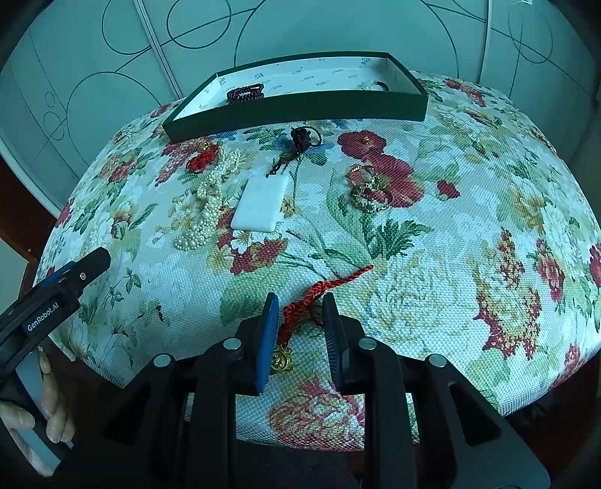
Input: What is the depth value of the surface at [376, 208]?
Output: approx. 159 mm
Input: how far between the surface at [249, 304] and the surface at [299, 267]
Output: approx. 39 mm
Input: camera to the surface at [494, 250] distance pls
Output: approx. 127 mm
Input: How far off is the surface at [249, 304] from whoever took this picture?
Output: approx. 138 mm
